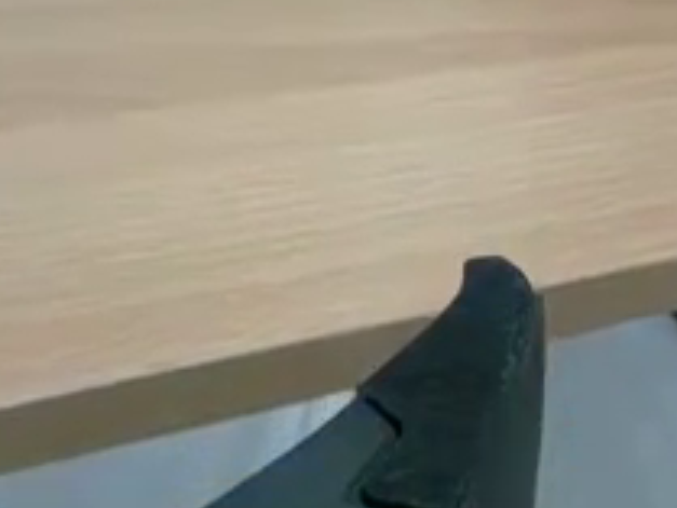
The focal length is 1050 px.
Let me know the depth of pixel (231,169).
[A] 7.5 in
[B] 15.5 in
[A] 7.5 in

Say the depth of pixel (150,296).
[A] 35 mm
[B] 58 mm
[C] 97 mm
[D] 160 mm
[D] 160 mm

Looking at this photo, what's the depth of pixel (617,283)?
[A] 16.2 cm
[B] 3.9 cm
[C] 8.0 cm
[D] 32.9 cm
[A] 16.2 cm

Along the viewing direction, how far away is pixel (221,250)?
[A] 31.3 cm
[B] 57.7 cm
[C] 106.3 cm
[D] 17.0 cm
[D] 17.0 cm

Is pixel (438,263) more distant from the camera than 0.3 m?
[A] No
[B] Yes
[A] No

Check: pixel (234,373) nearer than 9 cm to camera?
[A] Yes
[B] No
[B] No

